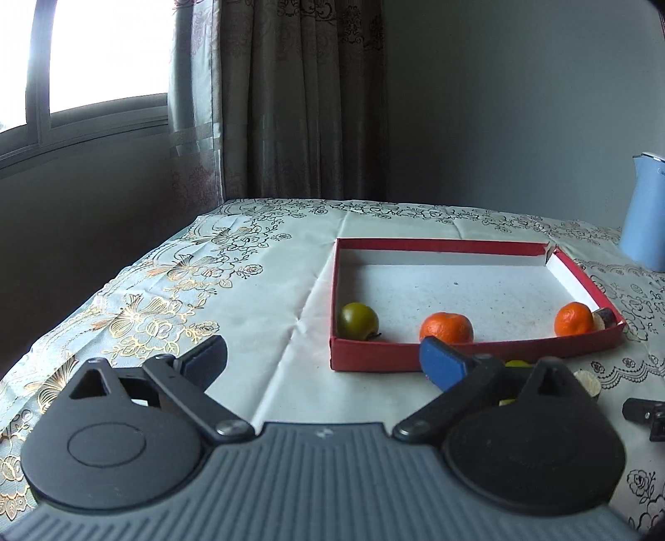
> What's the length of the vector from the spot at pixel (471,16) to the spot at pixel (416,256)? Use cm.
119.0 cm.
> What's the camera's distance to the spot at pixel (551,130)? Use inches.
32.9 in.
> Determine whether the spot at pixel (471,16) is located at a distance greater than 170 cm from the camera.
No.
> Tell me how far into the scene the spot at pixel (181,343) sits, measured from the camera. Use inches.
10.1 in.
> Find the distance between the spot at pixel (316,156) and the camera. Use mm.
917 mm.
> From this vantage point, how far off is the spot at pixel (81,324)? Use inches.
10.6 in.
